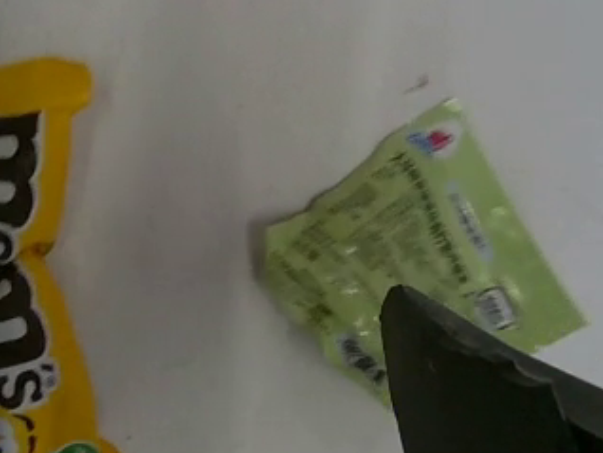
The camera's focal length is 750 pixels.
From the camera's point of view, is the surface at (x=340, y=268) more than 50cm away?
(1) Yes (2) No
2
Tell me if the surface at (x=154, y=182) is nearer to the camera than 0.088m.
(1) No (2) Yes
1
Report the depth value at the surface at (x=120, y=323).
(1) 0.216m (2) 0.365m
1
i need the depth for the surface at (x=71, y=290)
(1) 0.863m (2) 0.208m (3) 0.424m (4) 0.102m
2
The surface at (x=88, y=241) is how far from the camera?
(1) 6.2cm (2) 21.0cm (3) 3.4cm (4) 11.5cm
2
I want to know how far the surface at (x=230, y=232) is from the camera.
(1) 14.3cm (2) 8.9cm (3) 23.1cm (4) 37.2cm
3
